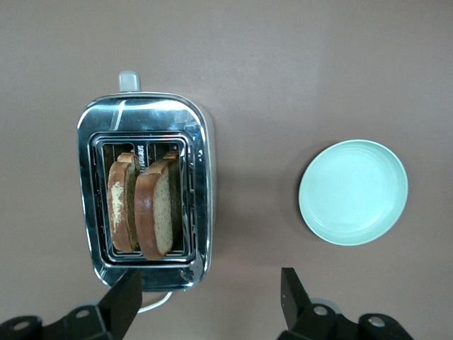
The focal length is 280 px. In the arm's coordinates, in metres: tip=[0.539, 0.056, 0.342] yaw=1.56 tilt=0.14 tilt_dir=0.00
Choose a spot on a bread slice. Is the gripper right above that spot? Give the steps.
Bread slice: pixel (157, 210)
Where the gripper would land: (222, 165)
Gap right in the image: about -0.065 m
Gap up in the image: about -0.004 m
Image right, in the arm's axes = (cos(yaw), sin(yaw)) = (cos(1.56), sin(1.56)) = (0.011, 1.000)
Image up, in the arm's axes = (-sin(yaw), cos(yaw)) = (-1.000, 0.011)
Move = gap right * image right + gap up * image up = -0.065 * (0.011, 1.000) + (-0.004) * (-1.000, 0.011) = (0.003, -0.065) m
Goal = tip + move = (0.539, 0.056) + (0.003, -0.065) = (0.542, -0.009) m
Length of the move = sqrt(0.003^2 + (-0.065)^2) = 0.065 m
Lined up (within 0.02 m)? 0.065 >= 0.02, so no
